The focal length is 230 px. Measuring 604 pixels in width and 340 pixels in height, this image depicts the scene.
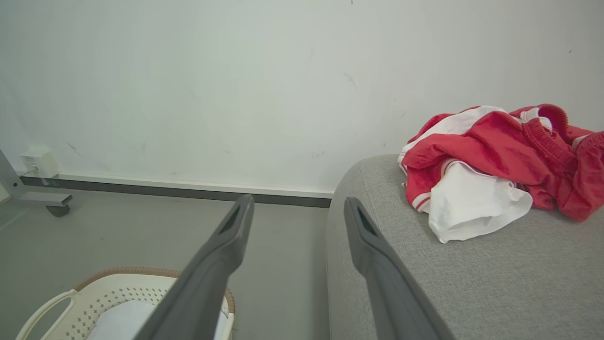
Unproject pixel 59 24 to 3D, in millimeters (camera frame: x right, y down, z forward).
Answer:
(-639, -436, 555)

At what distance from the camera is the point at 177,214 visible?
2.570 ft

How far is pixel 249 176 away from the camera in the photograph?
788 mm

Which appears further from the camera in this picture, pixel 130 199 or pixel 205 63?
pixel 130 199

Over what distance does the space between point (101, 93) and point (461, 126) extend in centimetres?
91.5

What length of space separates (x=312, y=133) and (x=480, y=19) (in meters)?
0.484

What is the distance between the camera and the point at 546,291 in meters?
0.190

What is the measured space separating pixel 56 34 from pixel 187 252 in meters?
0.693

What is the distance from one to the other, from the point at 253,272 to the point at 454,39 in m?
0.773

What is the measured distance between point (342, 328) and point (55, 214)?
99.2cm

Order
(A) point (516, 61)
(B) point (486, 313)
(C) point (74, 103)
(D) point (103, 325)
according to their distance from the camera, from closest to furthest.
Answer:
(B) point (486, 313) → (D) point (103, 325) → (A) point (516, 61) → (C) point (74, 103)

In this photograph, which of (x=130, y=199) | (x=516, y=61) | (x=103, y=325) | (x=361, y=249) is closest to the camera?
(x=361, y=249)

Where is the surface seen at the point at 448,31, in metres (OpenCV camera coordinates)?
(0.353, -0.373, 0.519)

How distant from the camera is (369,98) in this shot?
2.031 ft

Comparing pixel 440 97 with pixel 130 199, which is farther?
pixel 130 199

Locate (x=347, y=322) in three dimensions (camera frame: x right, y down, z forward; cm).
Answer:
(5.9, 16.8, 28.3)

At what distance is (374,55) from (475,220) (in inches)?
19.09

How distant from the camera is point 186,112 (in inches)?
26.51

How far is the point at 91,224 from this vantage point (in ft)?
2.382

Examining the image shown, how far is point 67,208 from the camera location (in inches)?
29.57

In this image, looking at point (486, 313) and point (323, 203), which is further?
point (323, 203)

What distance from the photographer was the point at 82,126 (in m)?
0.720

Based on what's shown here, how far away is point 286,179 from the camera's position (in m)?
0.786
